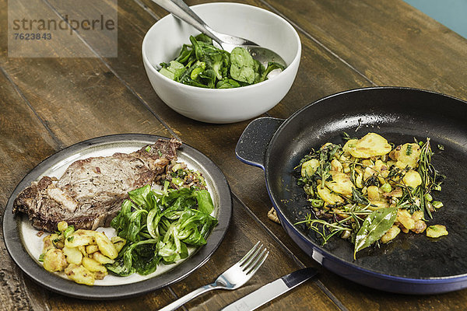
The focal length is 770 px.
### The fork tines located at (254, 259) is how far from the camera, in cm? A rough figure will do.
86 cm

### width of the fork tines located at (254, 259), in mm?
20 mm

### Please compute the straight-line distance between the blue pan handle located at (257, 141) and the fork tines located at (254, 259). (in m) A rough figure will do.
0.15 m

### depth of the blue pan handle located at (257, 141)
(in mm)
924 mm

